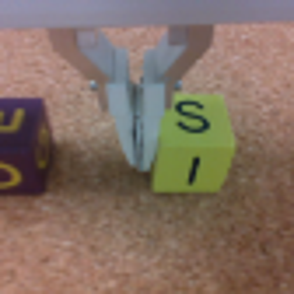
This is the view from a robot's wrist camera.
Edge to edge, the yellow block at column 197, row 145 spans 30 mm.
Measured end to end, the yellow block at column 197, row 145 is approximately 44 mm.
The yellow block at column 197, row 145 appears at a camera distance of 150 mm.
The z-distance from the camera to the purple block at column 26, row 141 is 158 mm.
